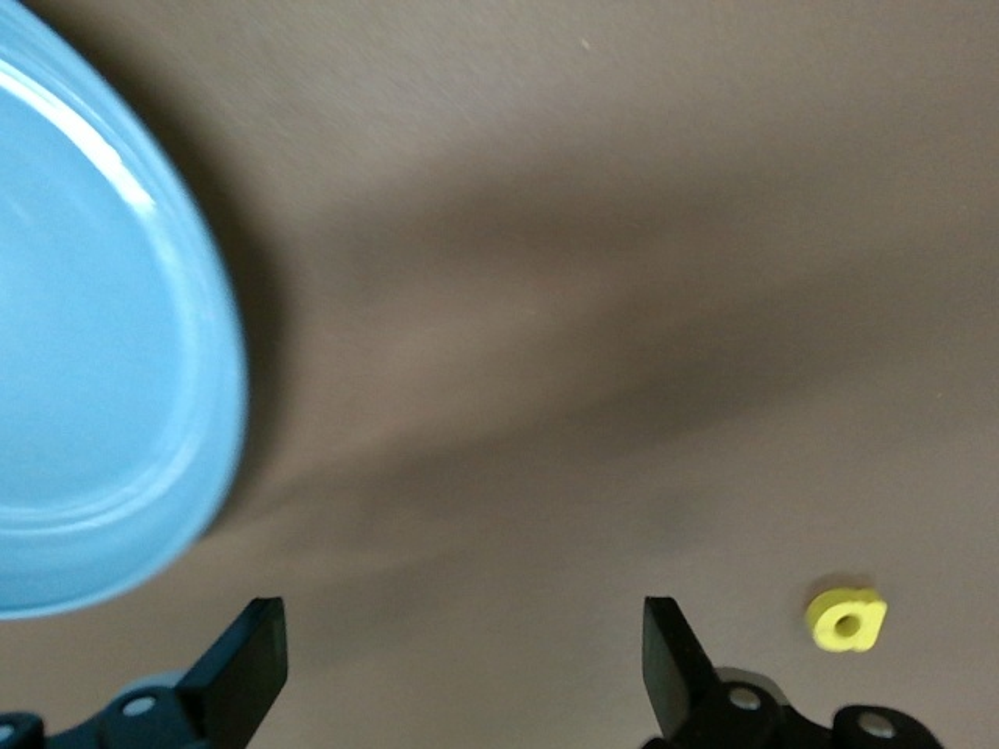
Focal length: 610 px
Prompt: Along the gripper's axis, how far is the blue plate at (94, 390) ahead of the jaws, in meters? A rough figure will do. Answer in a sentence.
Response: Along the gripper's pointing direction, the blue plate at (94, 390) lies ahead of the fingertips by 0.03 m.

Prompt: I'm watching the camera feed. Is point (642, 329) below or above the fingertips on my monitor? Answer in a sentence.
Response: In the 2D image, point (642, 329) is above the fingertips.

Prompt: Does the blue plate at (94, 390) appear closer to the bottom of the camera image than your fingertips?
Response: No.

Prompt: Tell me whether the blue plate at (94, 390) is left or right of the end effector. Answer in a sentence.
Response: The side of the gripper that the blue plate at (94, 390) is on is the left.

